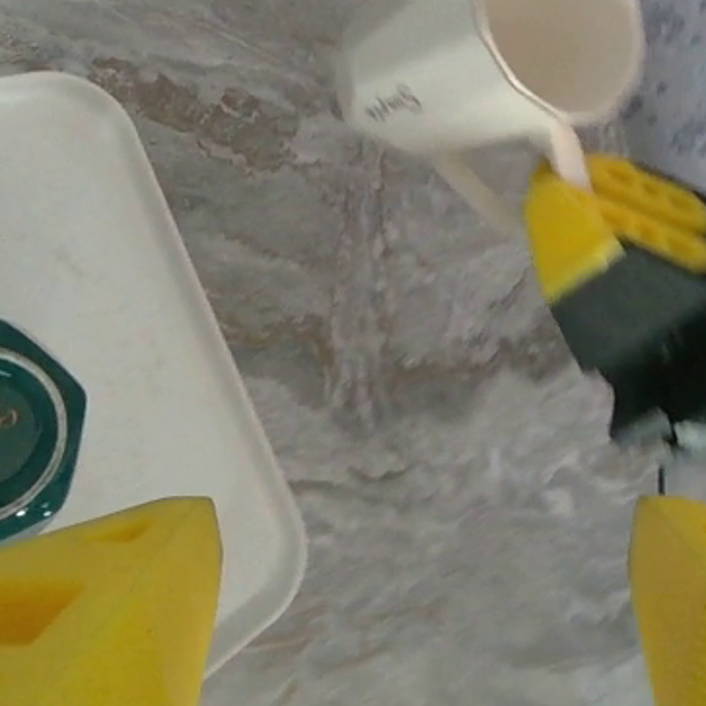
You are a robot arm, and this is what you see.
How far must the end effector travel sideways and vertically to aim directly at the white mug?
Roughly 1 inch to the right and 1 inch up.
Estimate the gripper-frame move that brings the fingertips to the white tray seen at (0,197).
In the gripper's frame, the offset from the fingertips to the white tray seen at (0,197) is 7 inches to the left, 2 inches down and 9 inches forward.
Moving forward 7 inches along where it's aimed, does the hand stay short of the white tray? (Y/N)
Y
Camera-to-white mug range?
I'd say 10 inches.
